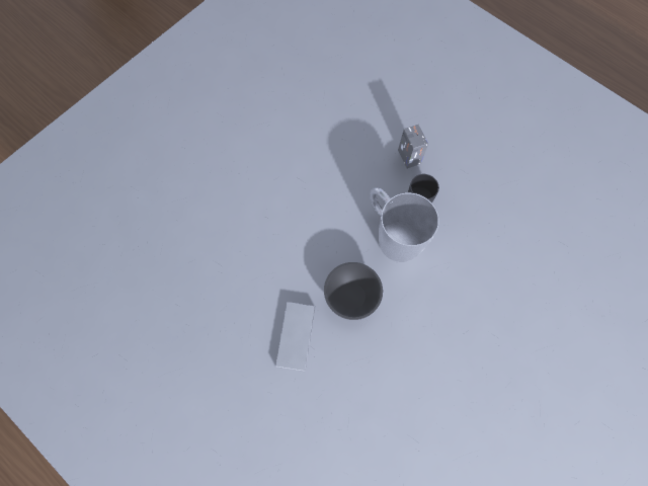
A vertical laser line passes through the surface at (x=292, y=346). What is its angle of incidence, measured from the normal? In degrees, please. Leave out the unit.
0
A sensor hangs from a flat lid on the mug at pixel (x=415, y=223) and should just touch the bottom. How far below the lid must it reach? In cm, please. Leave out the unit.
8.7
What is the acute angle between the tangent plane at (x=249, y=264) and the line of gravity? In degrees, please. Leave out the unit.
90
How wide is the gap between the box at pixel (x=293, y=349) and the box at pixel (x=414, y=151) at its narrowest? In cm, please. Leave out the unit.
27.5
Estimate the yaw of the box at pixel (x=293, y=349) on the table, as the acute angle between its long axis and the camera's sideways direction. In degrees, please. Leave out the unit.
82
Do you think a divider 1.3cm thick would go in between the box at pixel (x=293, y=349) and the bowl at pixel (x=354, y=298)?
Yes.
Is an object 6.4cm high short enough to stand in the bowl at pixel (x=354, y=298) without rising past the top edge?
No.
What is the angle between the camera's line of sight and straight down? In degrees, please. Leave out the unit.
20
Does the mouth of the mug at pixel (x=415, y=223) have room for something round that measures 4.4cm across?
Yes.
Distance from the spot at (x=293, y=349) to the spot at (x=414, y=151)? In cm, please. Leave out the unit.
35.0
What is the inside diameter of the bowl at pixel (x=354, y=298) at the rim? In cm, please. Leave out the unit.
7.8
